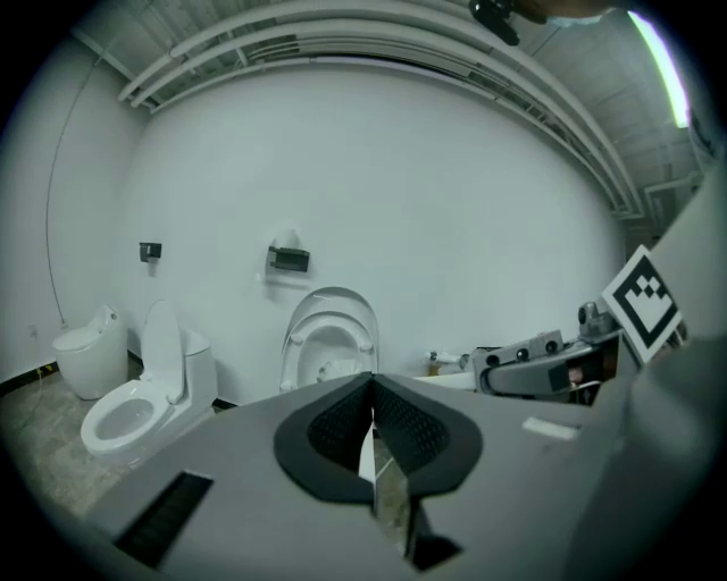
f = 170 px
The picture puts the spot at pixel <424, 329> at a depth of 86.9cm.
The distance separating the spot at pixel <448, 342> and the spot at pixel <398, 279> is roughly 45.6cm.
In the real scene, the spot at pixel <253, 333> and the spot at pixel <484, 207> are separated by 149.5cm, point to point.
Seen from the camera, the spot at pixel <518, 220> lies at a depth of 84.7cm.
In camera coordinates, the spot at pixel <484, 207> has a depth of 83.1cm.
The spot at pixel <253, 333> is at a depth of 83.3cm.
The spot at pixel <398, 279> appears at a camera distance of 84.6cm.
The camera is separated from the spot at pixel <224, 225> by 77.9cm.
